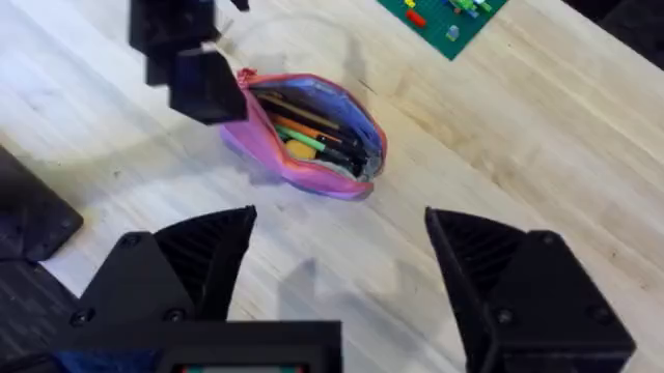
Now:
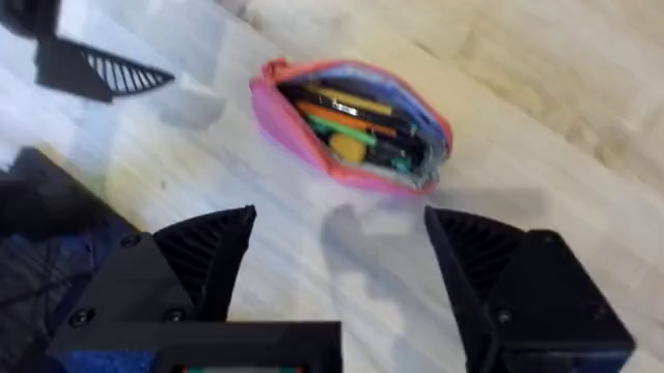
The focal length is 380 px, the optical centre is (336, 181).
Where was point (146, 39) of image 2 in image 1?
[126, 47]
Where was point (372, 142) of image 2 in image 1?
[321, 147]
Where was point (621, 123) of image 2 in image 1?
[511, 158]
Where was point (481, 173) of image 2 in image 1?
[408, 187]
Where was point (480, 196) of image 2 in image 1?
[406, 205]
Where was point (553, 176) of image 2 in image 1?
[462, 194]
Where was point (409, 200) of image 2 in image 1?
[348, 205]
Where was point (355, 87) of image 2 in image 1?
[311, 102]
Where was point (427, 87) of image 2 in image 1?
hidden
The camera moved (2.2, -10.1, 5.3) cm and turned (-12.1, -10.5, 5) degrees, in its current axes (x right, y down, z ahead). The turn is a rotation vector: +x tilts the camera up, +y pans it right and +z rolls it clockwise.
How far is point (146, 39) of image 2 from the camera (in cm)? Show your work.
Same point in image 1: (126, 47)
Lens distortion: small
Corrected for the turn = (126, 47) rotated by (12.1, 10.5, -5) degrees = (181, -19)
Disparity in y = -19 - 39 = -58 px
Pixels from centre = -19 - 181 = -200 px
Depth = (focal length * move down - pixels from centre * move ahead) / disparity = (380 * (-10.1) - (-200) * 5.3) / (-58) = (-3838 - (-1060)) / (-58) = -2778 / (-58) = 47.9 cm
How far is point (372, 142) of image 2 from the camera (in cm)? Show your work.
Same point in image 1: (321, 147)
Lens distortion: small
Corrected for the turn = (321, 147) rotated by (12.1, 10.5, -5) degrees = (385, 61)
Disparity in y = 61 - 142 = -81 px
Pixels from centre = 61 - 181 = -120 px
Depth = (focal length * move down - pixels from centre * move ahead) / disparity = (380 * (-10.1) - (-120) * 5.3) / (-81) = (-3838 - (-636)) / (-81) = -3202 / (-81) = 39.5 cm
